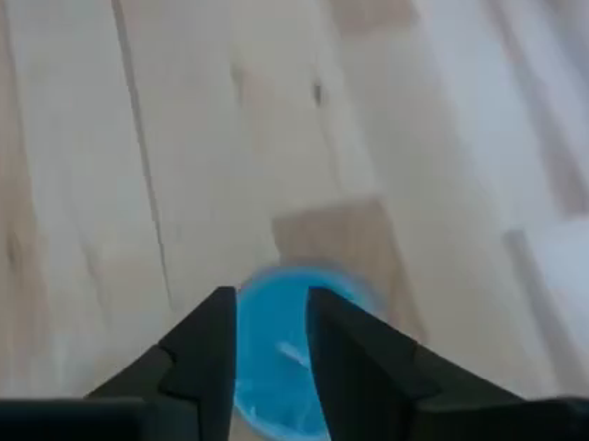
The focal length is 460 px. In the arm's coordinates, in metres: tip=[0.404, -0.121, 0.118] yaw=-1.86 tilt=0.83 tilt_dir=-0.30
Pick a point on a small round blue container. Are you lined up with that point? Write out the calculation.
Small round blue container: pixel (282, 354)
Going straight down, the gripper lands at: (266, 341)
Gap right in the image ≈ 0.005 m
Gap up in the image ≈ -0.004 m
Image right, in the arm's axes = (cos(yaw), sin(yaw)) = (cos(-1.86), sin(-1.86)) = (-0.285, -0.958)
Image up, in the arm's axes = (-sin(yaw), cos(yaw)) = (0.958, -0.285)
Move = gap right × image right + gap up × image up = 0.005 × (-0.285, -0.958) + (-0.004) × (0.958, -0.285) = (-0.005, -0.004) m
Target = tip + move = (0.404, -0.121) + (-0.005, -0.004) = (0.399, -0.125) m
Length of the move = √((-0.005)² + (-0.004)²) = 0.006 m
Lined up (within 0.02 m)? 0.006 < 0.02, so yes
